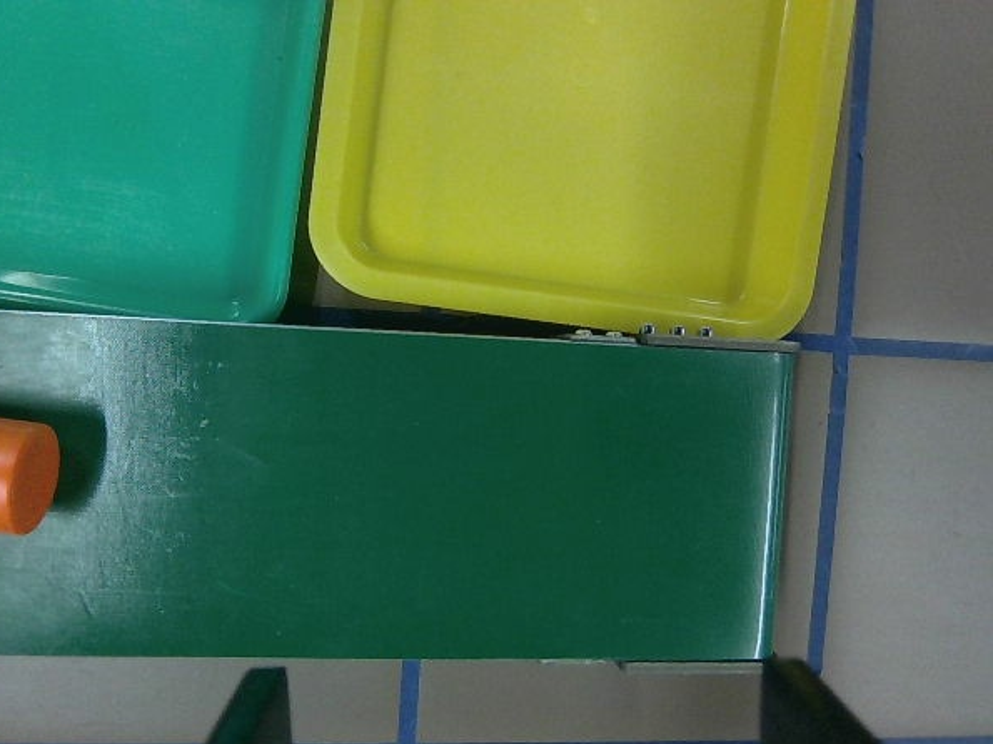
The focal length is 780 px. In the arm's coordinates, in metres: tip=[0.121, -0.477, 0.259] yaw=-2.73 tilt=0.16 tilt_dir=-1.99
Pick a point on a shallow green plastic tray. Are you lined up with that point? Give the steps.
Shallow green plastic tray: at (115, 142)
Where the gripper would land: (442, 525)
Error right in the picture ≈ -0.155 m
Error up in the picture ≈ 0.190 m
Picture right, in the arm's axes = (cos(yaw), sin(yaw)) = (cos(-2.73), sin(-2.73)) = (-0.916, -0.400)
Picture up, in the arm's axes = (-sin(yaw), cos(yaw)) = (0.400, -0.916)
Move = error right · picture right + error up · picture up = -0.155 · (-0.916, -0.400) + 0.190 · (0.400, -0.916) = (0.218, -0.112) m
New position = tip + move = (0.121, -0.477) + (0.218, -0.112) = (0.339, -0.589) m
Length of the move = √(0.218² + (-0.112)²) = 0.245 m
Lined up (within 0.02 m)? 0.245 ≥ 0.02, so no
